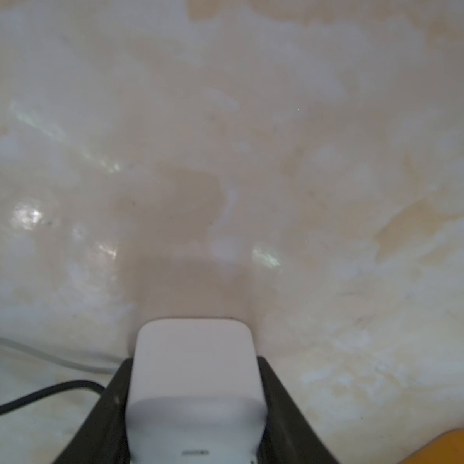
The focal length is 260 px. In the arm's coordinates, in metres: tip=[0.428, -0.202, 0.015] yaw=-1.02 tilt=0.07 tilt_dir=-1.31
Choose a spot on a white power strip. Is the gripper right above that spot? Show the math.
White power strip: pixel (191, 397)
Where the gripper would land: (196, 373)
Error right in the picture ≈ -0.003 m
Error up in the picture ≈ 0.020 m (measured parallel to the ground, though from here the point appears below the landing spot)
Picture right, in the arm's axes = (cos(yaw), sin(yaw)) = (cos(-1.02), sin(-1.02)) = (0.523, -0.852)
Picture up, in the arm's axes = (-sin(yaw), cos(yaw)) = (0.852, 0.523)
Move = error right · picture right + error up · picture up = -0.003 · (0.523, -0.852) + 0.020 · (0.852, 0.523) = (0.015, 0.013) m
Goal = tip + move = (0.428, -0.202) + (0.015, 0.013) = (0.443, -0.189) m
Length of the move = √(0.015² + 0.013²) = 0.01985 m
Lined up (within 0.02 m)? 0.01985 < 0.02, so yes
